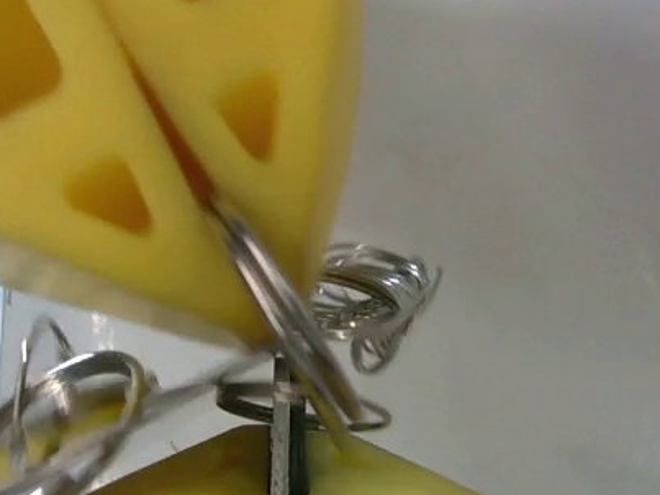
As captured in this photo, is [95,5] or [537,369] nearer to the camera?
[95,5]

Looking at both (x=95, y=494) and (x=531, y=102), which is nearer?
(x=95, y=494)

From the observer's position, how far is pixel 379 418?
220 mm

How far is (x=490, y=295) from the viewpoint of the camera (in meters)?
0.240

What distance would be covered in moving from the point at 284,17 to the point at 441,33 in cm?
26.4

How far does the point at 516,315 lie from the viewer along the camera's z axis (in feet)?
0.777

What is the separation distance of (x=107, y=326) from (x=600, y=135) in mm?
210

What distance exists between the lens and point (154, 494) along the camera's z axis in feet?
0.232

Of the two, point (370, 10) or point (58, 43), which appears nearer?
point (58, 43)

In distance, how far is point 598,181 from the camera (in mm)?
259

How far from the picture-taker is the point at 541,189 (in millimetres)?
258

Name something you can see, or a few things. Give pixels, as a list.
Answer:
- keyring [285, 315]

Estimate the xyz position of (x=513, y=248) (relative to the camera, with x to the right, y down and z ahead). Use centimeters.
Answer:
(6.8, 0.0, 24.8)

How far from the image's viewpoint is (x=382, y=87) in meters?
0.283

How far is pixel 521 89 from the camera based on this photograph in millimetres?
279

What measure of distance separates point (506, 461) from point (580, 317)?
58 mm

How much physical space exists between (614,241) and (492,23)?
4.53 inches

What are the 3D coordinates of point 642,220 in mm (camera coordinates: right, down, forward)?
(117, -10, 251)
